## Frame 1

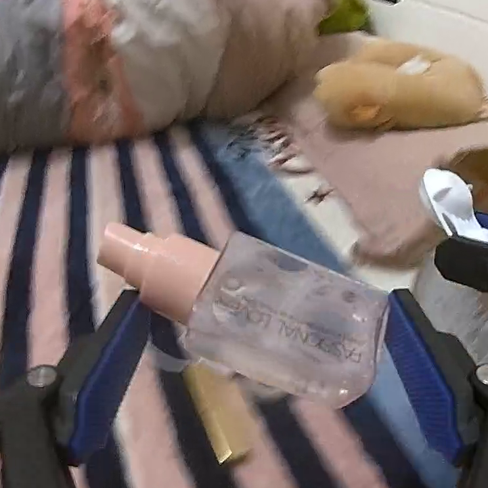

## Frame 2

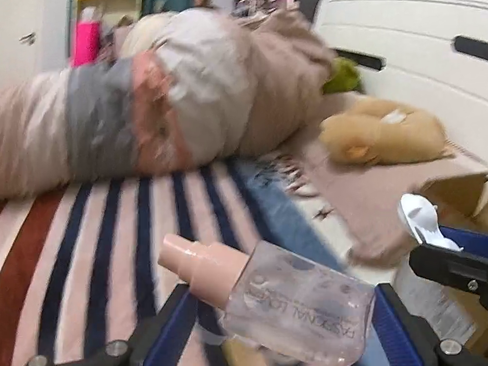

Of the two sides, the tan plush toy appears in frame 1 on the right.
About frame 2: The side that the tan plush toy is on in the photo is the right.
